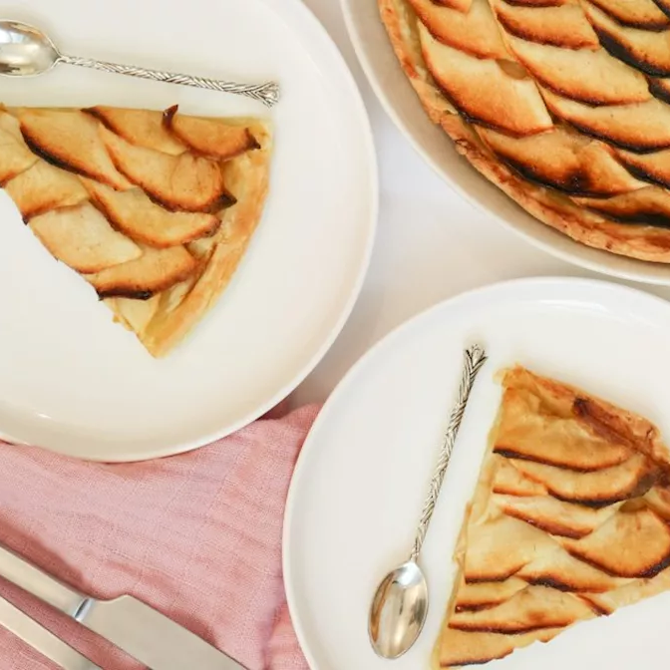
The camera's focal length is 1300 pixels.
the apple tart at (x=131, y=200) camera range: 483 millimeters
the spoon bowl at (x=398, y=610) end-to-end length: 37 millimeters
the caramelized apple slice at (x=562, y=161) length: 58 millimeters
the caramelized apple slice at (x=562, y=161) width, estimated: 19 millimeters
width across the spoon bowl at (x=398, y=610): 21 millimeters
the engraved spoon handle at (x=450, y=442) depth from viewpoint: 475 millimeters
distance camera to the silver spoon at (x=44, y=56): 478 millimeters
